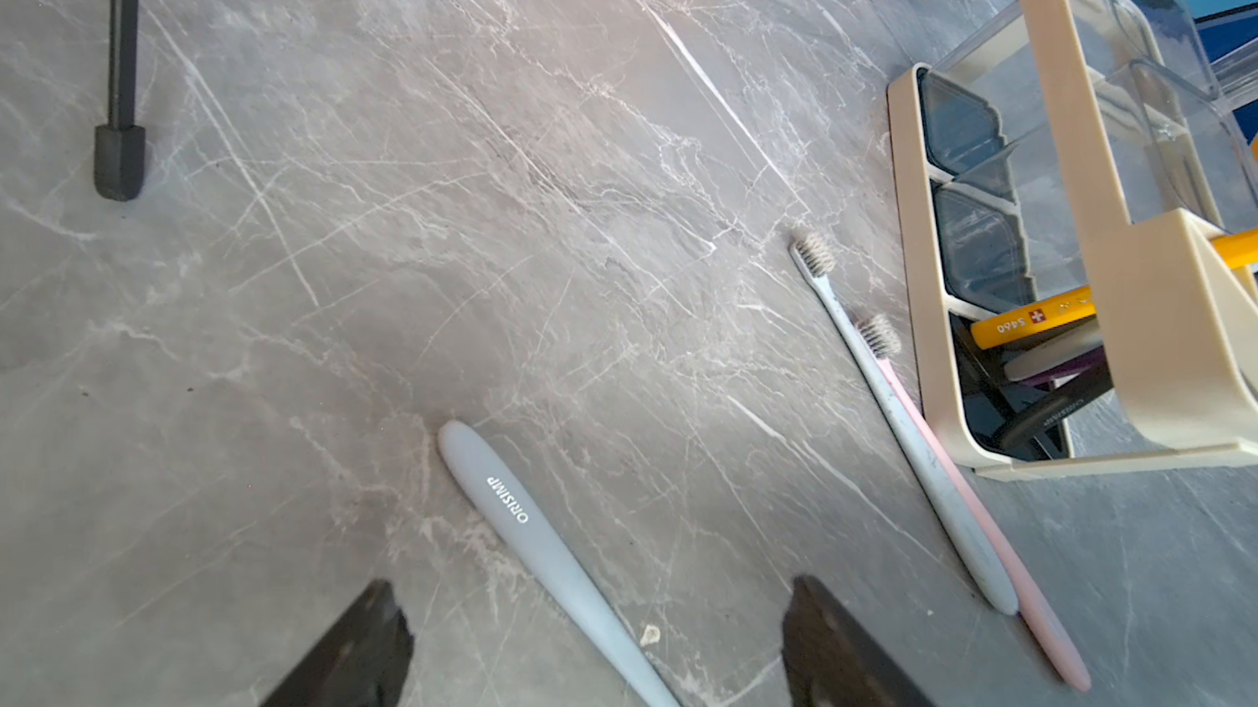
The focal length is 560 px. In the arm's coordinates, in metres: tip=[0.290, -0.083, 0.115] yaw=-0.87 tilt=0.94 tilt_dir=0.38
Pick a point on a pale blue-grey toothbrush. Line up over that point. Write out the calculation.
Pale blue-grey toothbrush: pixel (533, 536)
Where the gripper would land: (474, 578)
Offset right in the image ≈ 0.019 m
Offset up in the image ≈ 0.012 m
Image right, in the arm's axes = (cos(yaw), sin(yaw)) = (cos(-0.87), sin(-0.87)) = (0.645, -0.764)
Image up, in the arm's axes = (-sin(yaw), cos(yaw)) = (0.764, 0.645)
Move = offset right × image right + offset up × image up = 0.019 × (0.645, -0.764) + 0.012 × (0.764, 0.645) = (0.021, -0.007) m
New position = tip + move = (0.290, -0.083) + (0.021, -0.007) = (0.311, -0.090) m
Distance to move = √(0.021² + (-0.007)²) = 0.022 m
Lined up to begin with (within 0.02 m)? 0.022 ≥ 0.02, so no
